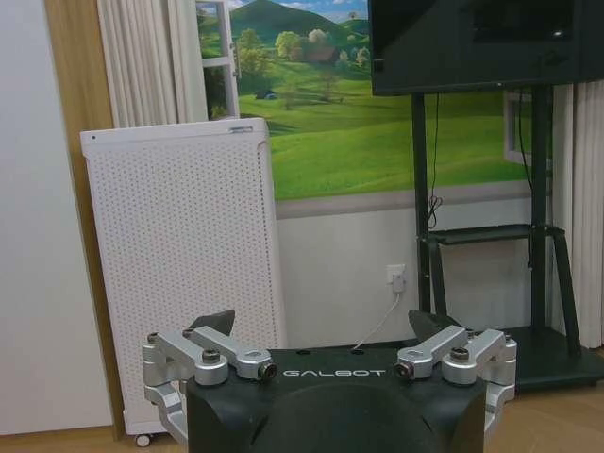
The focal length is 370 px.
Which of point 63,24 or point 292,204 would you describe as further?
point 292,204

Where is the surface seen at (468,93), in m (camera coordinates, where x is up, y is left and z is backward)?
(0.605, -0.726, -1.621)

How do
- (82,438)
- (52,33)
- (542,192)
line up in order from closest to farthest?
(52,33)
(82,438)
(542,192)

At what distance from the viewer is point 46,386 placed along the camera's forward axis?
4.140ft

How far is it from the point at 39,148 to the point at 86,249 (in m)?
0.340

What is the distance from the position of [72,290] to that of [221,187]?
1.986ft

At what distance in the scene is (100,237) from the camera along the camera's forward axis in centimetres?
116.2

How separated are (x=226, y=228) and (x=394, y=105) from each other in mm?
955

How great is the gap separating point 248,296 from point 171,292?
0.811ft

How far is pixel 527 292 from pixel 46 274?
78.21 inches

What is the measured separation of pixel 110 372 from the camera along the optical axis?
1.261m

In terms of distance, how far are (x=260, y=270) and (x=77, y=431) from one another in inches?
36.07

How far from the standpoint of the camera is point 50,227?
3.872 feet

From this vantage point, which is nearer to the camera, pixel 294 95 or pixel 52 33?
pixel 52 33

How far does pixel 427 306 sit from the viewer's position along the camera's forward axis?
63.94 inches

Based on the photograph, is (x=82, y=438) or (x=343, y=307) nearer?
(x=82, y=438)

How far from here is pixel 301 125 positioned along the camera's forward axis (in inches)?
64.24

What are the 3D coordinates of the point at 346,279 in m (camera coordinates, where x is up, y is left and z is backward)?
(-0.224, -0.205, -1.740)

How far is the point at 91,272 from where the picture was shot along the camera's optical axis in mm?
1214

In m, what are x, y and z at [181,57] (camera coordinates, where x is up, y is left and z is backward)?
(0.679, 0.471, -1.440)

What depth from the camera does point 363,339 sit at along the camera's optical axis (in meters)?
1.785

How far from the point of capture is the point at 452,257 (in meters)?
1.731

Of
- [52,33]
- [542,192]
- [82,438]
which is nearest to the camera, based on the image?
[52,33]
